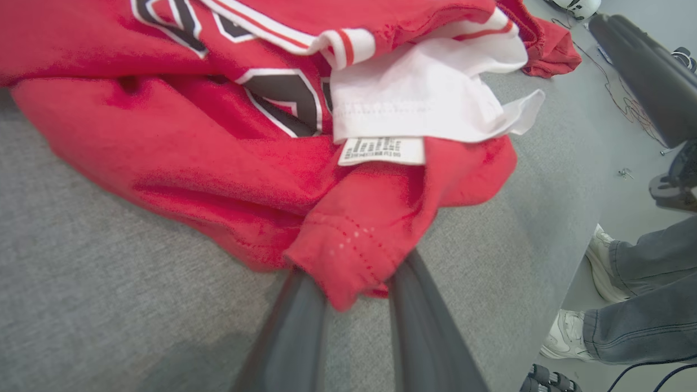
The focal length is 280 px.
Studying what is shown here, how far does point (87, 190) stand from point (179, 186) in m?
0.033

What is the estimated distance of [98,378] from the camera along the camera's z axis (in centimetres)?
7.5

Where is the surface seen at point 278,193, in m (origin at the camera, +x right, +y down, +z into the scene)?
(-0.023, -0.001, 0.094)

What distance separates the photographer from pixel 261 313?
0.334ft

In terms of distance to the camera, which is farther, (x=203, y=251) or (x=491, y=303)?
(x=491, y=303)

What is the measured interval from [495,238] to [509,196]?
0.140 feet

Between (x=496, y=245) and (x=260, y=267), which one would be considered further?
(x=496, y=245)

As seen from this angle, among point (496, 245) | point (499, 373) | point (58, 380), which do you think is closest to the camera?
point (58, 380)

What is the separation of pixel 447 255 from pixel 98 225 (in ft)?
0.510

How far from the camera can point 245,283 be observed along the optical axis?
10.1 cm

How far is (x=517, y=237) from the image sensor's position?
19.6 cm

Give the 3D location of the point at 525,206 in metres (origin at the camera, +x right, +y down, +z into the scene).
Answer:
(0.138, 0.008, 0.211)

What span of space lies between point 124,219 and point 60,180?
2.4 centimetres

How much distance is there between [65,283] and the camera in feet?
0.257

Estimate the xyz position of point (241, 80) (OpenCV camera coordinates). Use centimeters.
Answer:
(-4.0, -4.3, 10.1)

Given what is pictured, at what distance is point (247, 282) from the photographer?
102 mm

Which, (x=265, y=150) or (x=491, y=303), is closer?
(x=265, y=150)

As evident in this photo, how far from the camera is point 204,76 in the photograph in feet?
0.345

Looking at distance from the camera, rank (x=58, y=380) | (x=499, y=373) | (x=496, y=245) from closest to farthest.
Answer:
(x=58, y=380)
(x=499, y=373)
(x=496, y=245)

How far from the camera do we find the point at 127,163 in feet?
0.268

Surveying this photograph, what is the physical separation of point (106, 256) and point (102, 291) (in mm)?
10

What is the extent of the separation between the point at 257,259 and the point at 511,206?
0.614 ft

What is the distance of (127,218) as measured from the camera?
9.1cm
